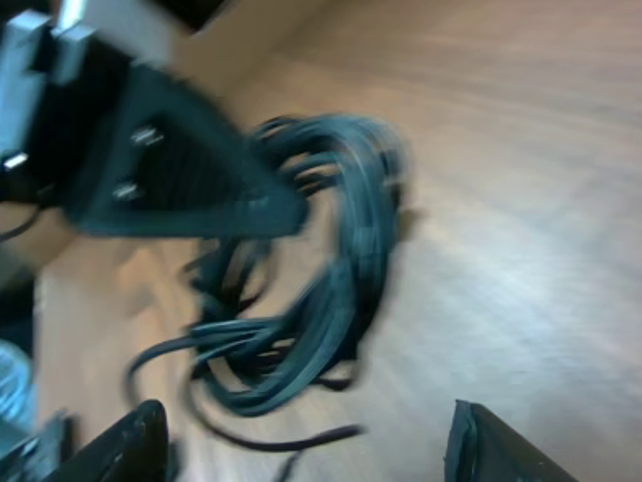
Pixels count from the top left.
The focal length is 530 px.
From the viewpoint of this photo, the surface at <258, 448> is 36cm away.
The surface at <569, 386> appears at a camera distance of 27cm.
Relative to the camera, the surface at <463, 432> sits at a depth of 9cm.
